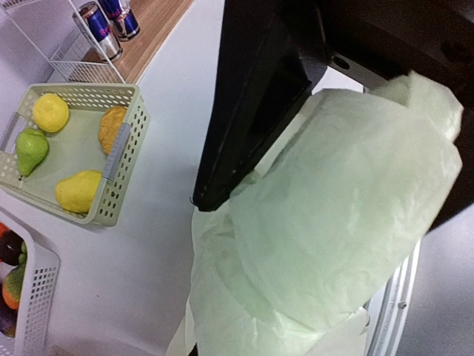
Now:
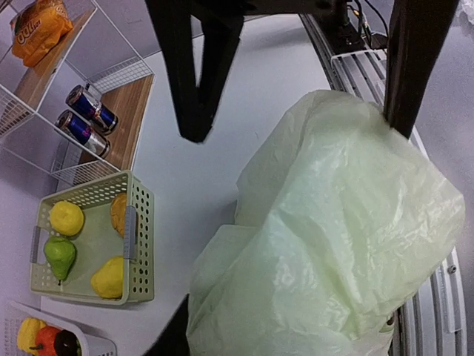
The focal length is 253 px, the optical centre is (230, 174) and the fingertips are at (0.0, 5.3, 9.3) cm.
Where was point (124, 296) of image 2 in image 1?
[90, 216]
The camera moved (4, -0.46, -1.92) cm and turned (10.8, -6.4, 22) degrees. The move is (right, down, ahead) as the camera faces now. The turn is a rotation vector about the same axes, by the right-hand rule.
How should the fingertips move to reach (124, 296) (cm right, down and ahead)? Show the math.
In image 1: (90, 216)
Lens distortion: too large to triangulate
Estimated depth ≈ 29.2 cm
Right of the camera ≈ -14.1 cm
Down from the camera ≈ 16.4 cm
Offset = (right, down, depth) - fingertips = (-14.1, 16.4, 29.2) - (0.0, 5.3, 9.3) = (-14.1, 11.1, 19.9) cm
Between the fingers? no
